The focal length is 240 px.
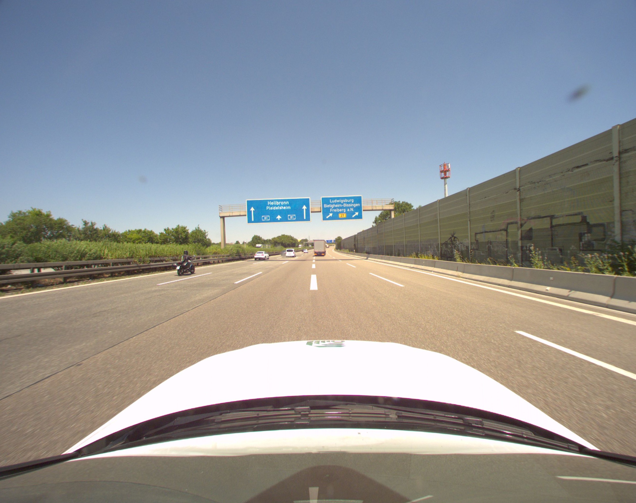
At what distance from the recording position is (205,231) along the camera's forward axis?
72674mm

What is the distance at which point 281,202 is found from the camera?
34233mm

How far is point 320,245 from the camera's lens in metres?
56.5

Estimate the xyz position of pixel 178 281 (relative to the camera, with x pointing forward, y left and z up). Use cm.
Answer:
(1232, 744, -160)

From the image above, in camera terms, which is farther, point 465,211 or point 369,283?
point 465,211

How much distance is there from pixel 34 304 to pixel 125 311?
3.65 metres

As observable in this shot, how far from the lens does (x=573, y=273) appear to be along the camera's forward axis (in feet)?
24.3

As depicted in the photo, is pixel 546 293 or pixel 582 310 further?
pixel 546 293

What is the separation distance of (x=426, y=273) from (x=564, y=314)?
395 inches

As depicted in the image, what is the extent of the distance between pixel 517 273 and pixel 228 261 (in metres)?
30.5

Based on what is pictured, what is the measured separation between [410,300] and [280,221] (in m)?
29.1

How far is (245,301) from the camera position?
7220 mm

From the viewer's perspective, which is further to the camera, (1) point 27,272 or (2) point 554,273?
(1) point 27,272

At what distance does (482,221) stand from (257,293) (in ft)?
45.4

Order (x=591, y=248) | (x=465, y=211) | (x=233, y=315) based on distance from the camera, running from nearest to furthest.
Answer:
(x=233, y=315) → (x=591, y=248) → (x=465, y=211)

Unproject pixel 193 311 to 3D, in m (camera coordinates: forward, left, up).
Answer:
(6.05, 3.27, -1.53)

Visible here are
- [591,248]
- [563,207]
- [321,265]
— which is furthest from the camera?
[321,265]

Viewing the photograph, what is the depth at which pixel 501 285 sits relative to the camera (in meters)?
10.2

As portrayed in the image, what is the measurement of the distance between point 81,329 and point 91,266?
13.8m

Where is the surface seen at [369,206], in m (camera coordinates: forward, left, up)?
(34.72, -6.84, 6.20)

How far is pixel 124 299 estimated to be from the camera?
777 cm

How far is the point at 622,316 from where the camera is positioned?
542 cm

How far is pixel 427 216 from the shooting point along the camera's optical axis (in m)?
22.0
